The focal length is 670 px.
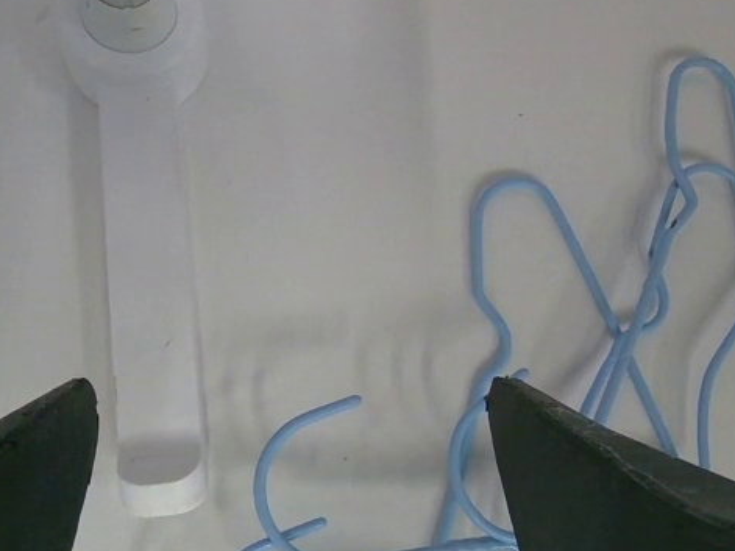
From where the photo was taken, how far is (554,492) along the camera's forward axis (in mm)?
113

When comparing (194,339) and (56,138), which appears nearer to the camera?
(194,339)

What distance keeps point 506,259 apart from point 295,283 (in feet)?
0.285

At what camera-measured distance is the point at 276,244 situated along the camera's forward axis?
0.268m

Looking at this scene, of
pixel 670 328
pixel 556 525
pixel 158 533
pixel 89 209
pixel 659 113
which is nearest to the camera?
pixel 556 525

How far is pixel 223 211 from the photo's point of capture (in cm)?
26.9

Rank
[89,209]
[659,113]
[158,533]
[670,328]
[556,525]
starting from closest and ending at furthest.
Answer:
[556,525], [158,533], [89,209], [670,328], [659,113]

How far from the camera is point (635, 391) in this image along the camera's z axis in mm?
276

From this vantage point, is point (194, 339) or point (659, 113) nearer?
point (194, 339)

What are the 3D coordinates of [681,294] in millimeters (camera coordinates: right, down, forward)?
(128, 8, 290)

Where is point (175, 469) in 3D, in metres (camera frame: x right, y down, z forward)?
(-0.065, 0.066, 0.218)

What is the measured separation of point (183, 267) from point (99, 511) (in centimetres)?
9.4

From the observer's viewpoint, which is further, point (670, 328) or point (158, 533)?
point (670, 328)

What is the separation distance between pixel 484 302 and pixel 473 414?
4.5cm

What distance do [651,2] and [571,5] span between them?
38mm

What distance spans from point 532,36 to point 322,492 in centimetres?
21.8

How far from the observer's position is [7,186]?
0.843 ft

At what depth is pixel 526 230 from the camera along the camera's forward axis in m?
0.287

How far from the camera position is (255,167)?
0.276 metres

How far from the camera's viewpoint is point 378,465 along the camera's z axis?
0.825 ft

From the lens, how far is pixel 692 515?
0.252 feet

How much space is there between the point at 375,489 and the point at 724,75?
0.789 feet

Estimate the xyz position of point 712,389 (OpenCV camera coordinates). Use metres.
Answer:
(0.137, 0.046, 0.281)
